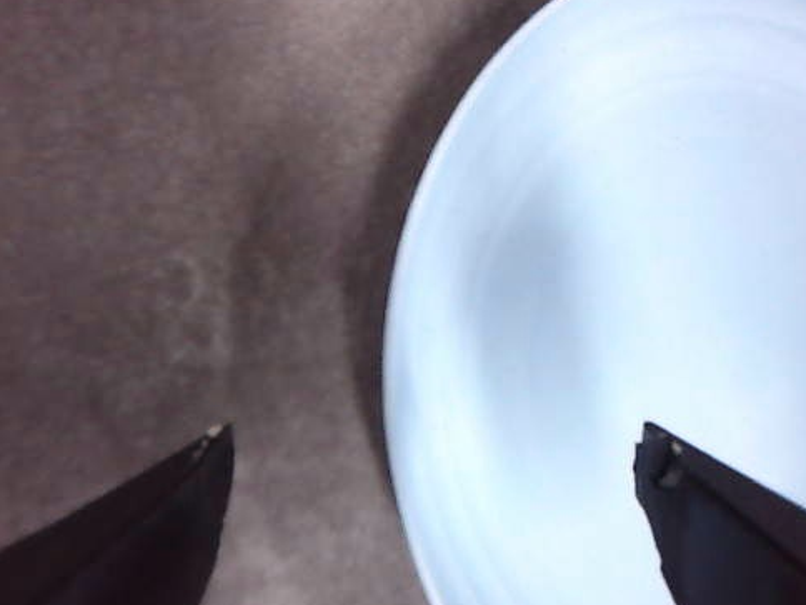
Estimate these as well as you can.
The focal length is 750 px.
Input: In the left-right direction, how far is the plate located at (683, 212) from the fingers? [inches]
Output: Right 2.4 inches
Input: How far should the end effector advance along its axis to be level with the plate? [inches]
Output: About 3.1 inches
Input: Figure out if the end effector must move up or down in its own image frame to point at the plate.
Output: Up
